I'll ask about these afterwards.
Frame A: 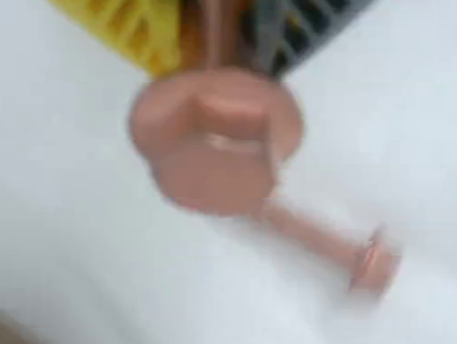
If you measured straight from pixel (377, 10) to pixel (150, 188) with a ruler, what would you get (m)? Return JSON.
{"value_m": 0.188}
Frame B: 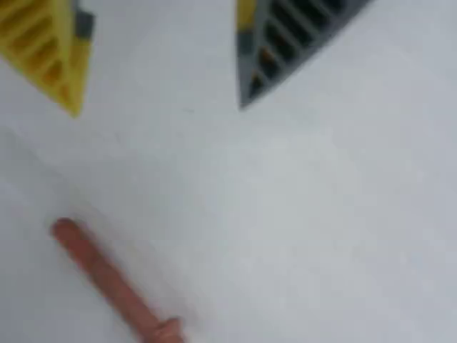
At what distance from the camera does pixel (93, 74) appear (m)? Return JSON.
{"value_m": 0.233}
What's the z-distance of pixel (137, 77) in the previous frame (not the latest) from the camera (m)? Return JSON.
{"value_m": 0.255}
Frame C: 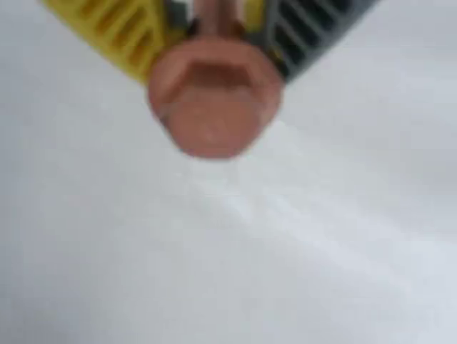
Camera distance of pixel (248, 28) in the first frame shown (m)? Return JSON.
{"value_m": 0.084}
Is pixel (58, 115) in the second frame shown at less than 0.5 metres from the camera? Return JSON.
{"value": true}
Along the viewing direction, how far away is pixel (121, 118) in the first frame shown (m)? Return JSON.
{"value_m": 0.257}
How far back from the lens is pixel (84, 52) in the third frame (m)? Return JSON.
{"value_m": 0.178}
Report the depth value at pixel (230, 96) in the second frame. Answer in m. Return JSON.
{"value_m": 0.258}
